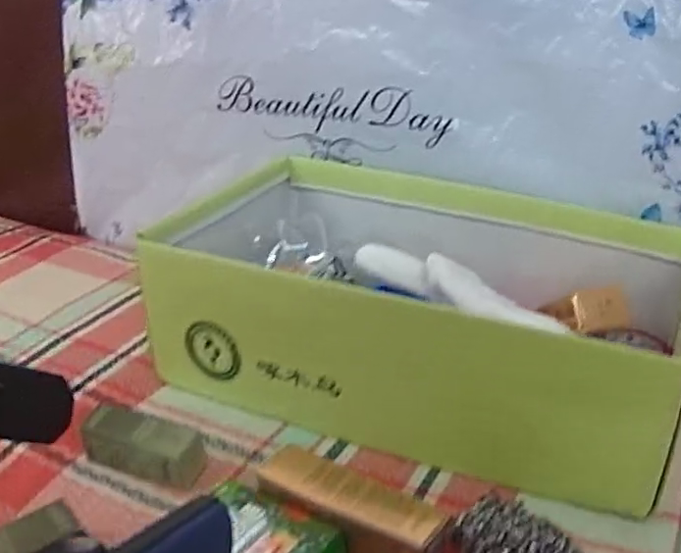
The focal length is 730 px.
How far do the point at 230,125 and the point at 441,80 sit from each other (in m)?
0.161

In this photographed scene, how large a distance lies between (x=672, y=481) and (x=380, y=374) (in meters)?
0.157

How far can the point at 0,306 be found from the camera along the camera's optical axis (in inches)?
19.32

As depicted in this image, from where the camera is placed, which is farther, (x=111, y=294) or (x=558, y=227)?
(x=111, y=294)

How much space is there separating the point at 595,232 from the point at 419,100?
0.445 ft

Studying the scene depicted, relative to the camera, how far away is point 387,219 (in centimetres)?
47.9

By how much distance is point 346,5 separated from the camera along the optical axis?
1.456 feet

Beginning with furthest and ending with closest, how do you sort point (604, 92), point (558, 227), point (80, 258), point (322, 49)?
point (80, 258), point (322, 49), point (558, 227), point (604, 92)

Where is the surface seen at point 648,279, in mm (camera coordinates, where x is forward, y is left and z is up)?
(410, -183, 0)

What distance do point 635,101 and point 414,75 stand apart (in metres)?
0.136

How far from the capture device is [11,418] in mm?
163

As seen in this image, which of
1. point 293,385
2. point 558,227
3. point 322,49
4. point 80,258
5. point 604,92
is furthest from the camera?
point 80,258

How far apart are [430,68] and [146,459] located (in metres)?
0.278

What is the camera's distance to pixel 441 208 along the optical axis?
0.458m

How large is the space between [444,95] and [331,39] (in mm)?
84

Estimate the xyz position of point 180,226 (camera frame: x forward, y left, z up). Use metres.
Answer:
(0.402, 0.090, 0.028)

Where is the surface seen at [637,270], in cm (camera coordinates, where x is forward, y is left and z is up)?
(41.2, -17.7, 0.5)

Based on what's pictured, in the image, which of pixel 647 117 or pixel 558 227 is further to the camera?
pixel 558 227

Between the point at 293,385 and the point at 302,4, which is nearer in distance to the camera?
the point at 293,385

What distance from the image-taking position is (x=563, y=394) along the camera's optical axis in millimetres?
293

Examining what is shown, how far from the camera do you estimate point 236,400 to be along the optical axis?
0.386 meters

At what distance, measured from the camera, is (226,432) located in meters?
0.370

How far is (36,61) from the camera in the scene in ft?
1.904
